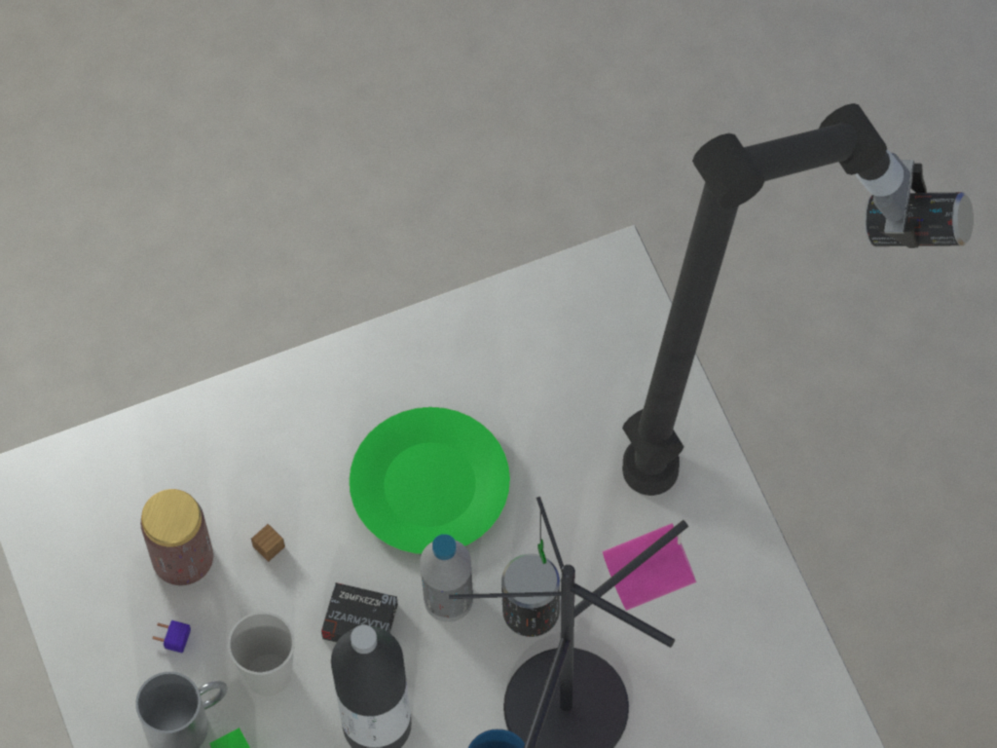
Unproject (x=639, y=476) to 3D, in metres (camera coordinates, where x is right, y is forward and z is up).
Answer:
(0.184, 3.967, -0.134)

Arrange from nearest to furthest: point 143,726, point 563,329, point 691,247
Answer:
1. point 691,247
2. point 143,726
3. point 563,329

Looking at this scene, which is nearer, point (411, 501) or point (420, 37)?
point (411, 501)

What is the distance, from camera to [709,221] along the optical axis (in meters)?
3.416

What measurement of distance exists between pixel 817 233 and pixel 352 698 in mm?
1704

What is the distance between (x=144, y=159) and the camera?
515.6 centimetres

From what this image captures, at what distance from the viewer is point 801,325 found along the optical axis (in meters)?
5.000

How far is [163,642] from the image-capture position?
3.914 m

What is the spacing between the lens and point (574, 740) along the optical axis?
3.833 meters

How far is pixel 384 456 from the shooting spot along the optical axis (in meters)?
4.014

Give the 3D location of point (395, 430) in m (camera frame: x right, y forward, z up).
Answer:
(-0.136, 4.024, -0.075)

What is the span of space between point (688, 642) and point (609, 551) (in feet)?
0.943

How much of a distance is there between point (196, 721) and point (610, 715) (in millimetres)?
523

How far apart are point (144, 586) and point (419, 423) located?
421mm

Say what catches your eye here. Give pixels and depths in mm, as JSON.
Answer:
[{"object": "can", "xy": [927, 219], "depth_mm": 3707}]

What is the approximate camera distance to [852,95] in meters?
5.189

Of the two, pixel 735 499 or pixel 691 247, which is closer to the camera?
pixel 691 247

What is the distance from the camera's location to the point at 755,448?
4905 millimetres
